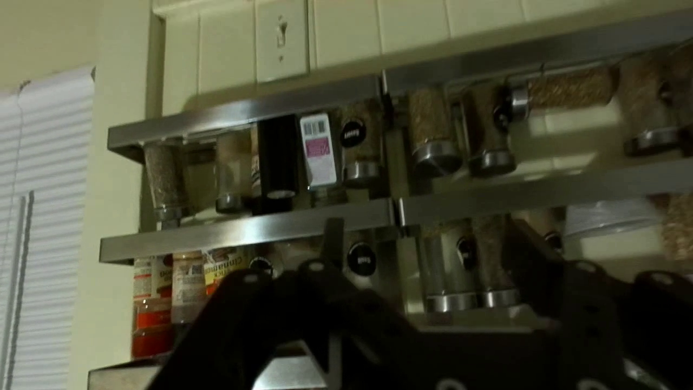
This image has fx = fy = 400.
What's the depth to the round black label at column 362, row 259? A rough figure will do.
35 cm

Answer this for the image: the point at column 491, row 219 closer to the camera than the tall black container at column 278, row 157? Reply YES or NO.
YES

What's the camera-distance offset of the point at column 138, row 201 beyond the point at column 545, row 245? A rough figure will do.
35 cm

